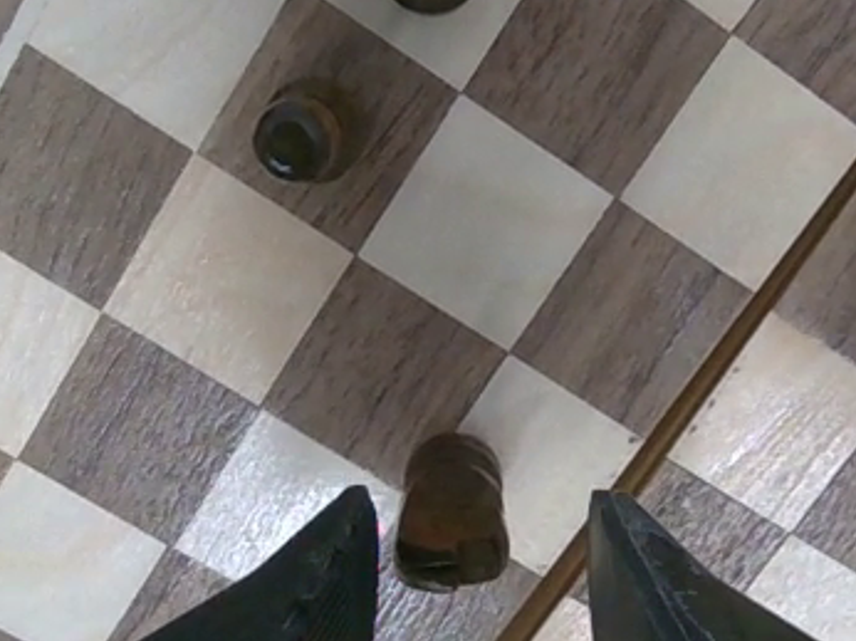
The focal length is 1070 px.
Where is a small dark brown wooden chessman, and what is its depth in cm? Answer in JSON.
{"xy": [453, 528], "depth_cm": 15.6}
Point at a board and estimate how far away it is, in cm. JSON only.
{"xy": [825, 149], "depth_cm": 17.1}
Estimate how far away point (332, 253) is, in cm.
17.3
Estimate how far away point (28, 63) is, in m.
0.16
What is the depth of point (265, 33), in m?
0.16
